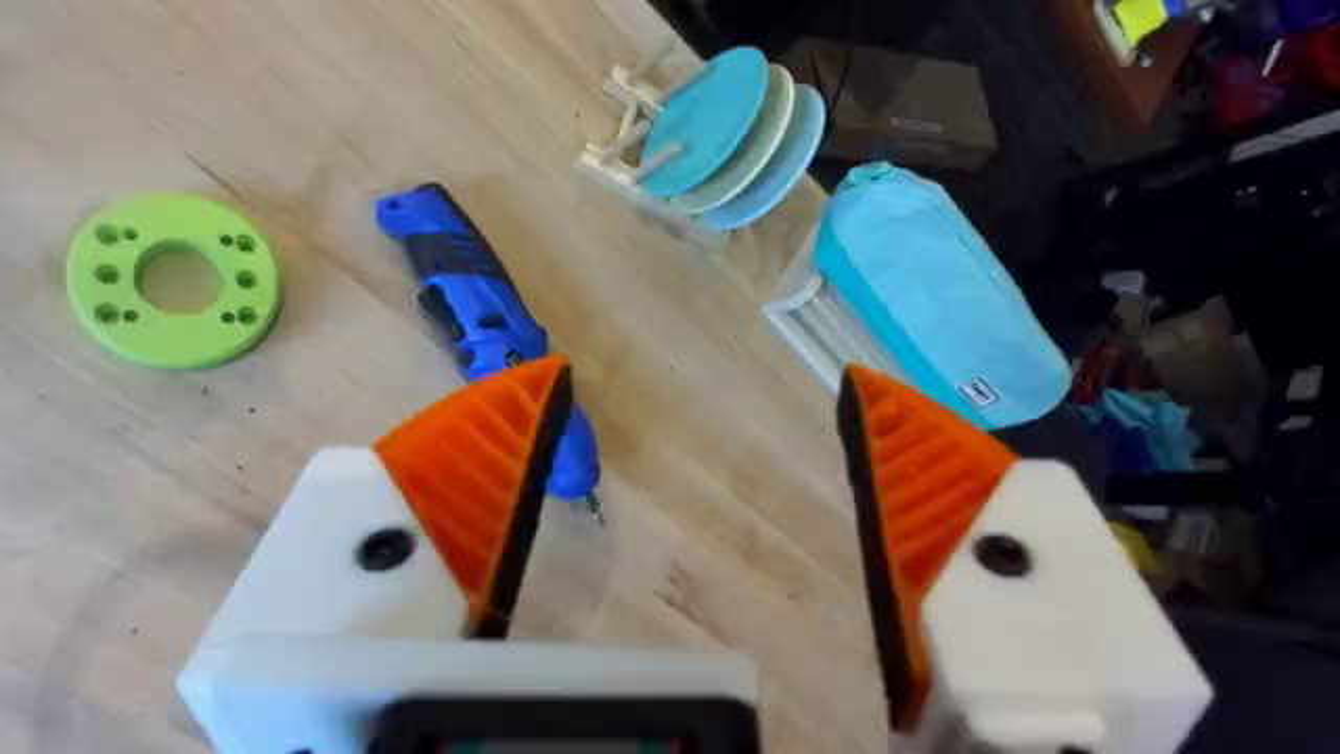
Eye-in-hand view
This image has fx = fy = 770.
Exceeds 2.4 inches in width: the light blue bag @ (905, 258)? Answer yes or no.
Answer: Yes.
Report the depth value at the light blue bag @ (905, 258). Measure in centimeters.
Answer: The depth is 53.0 centimeters.
